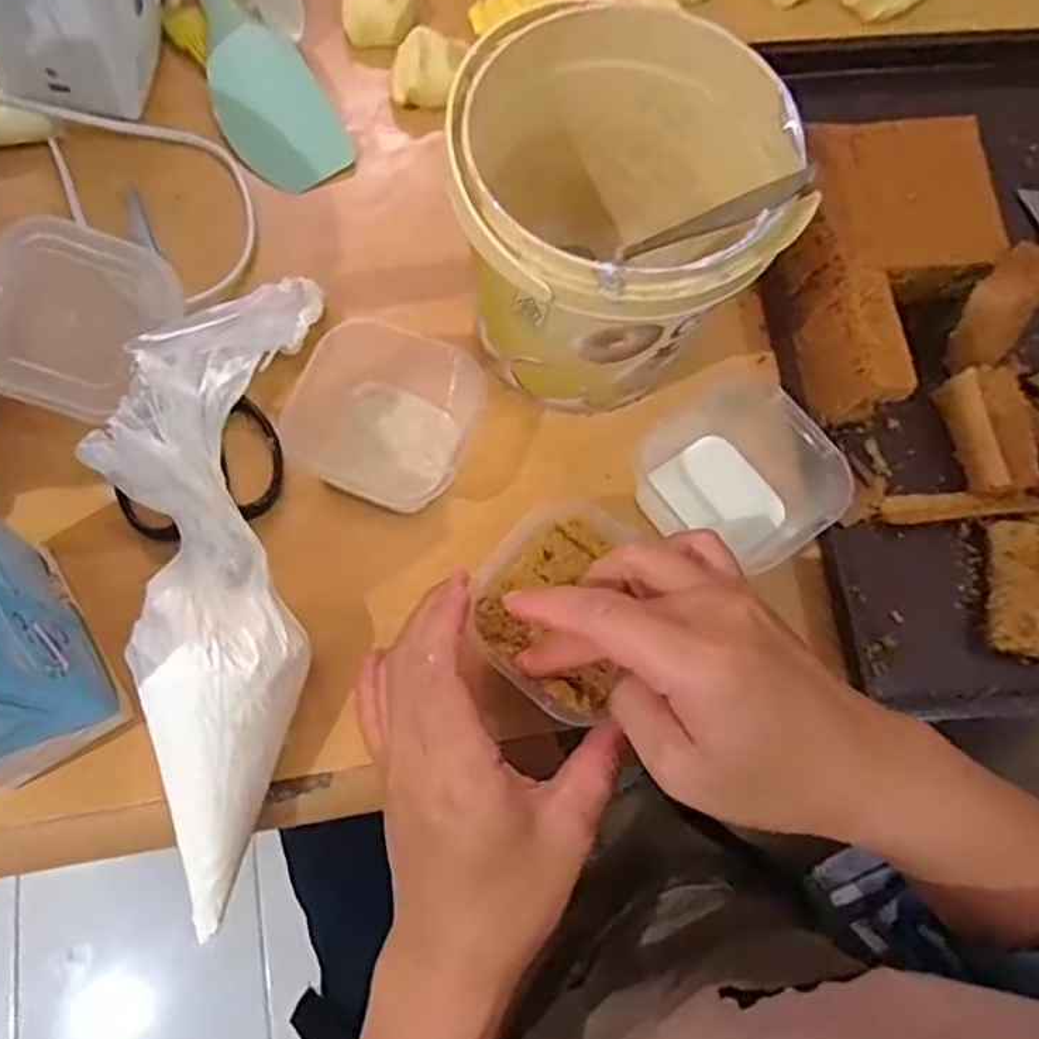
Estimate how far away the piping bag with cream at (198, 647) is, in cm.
30.5
